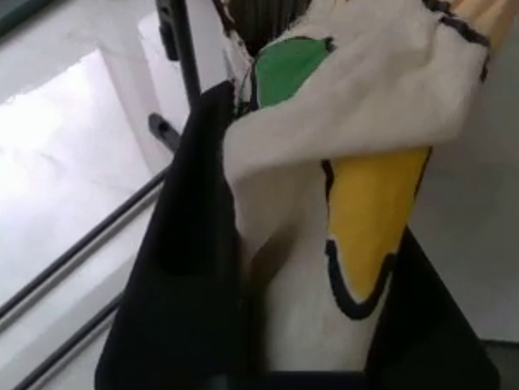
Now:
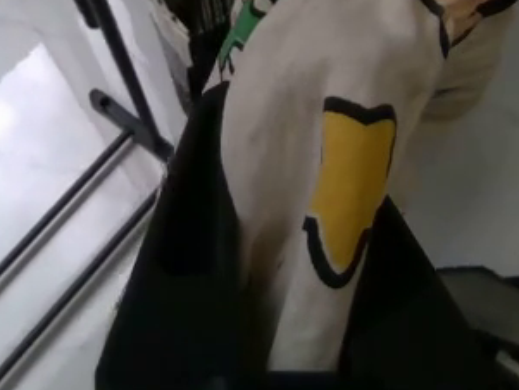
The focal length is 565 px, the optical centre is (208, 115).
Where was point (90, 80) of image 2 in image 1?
[149, 103]
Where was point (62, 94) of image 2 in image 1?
[124, 113]
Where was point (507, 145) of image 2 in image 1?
out of view
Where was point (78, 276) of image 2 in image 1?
[118, 294]
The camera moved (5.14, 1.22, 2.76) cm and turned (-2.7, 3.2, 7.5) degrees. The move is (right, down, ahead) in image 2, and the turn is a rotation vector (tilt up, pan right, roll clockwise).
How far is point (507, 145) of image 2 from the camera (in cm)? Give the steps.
Same point in image 1: out of view, so can't triangulate
Depth: about 109.2 cm
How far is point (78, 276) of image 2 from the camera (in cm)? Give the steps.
Same point in image 1: (118, 294)
Lens distortion: small
Corrected for the turn = (118, 294) rotated by (2.7, -3.2, -7.5) degrees = (109, 279)
Shift in x = 109 - 78 = 31 px
Pixels from centre = 109 - 208 = -99 px
Depth = (focal length * move right - pixels from centre * move ahead) / shift = (565 * 5.14 - (-99) * 2.76) / 31 = (2904.1 - (-273.24)) / 31 = 3177.34 / 31 = 102.5 cm
